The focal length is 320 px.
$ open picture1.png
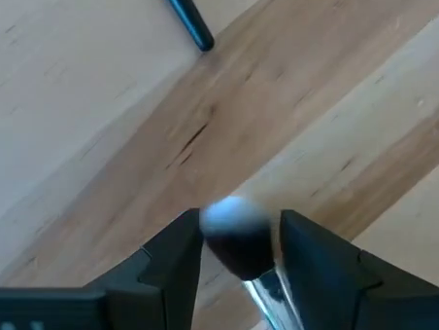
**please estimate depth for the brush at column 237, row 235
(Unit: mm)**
Roughly 103 mm.

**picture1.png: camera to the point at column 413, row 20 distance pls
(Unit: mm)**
106 mm or so.

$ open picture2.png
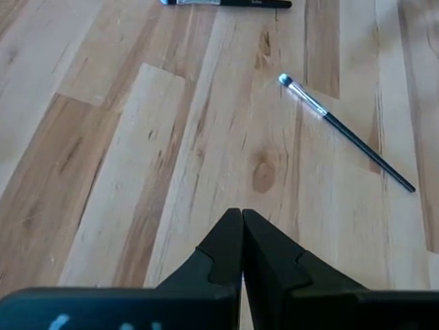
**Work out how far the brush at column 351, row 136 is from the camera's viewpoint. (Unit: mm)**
Roughly 274 mm from the viewpoint.

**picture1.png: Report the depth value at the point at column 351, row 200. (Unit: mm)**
Depth: 110 mm.

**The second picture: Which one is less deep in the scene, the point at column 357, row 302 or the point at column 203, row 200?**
The point at column 357, row 302 is the nearer one.

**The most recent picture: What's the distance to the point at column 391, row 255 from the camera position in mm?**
Maybe 243 mm.

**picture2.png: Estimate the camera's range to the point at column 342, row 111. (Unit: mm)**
It's 287 mm away.

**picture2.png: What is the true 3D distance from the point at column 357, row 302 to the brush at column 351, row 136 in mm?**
Estimated: 259 mm.

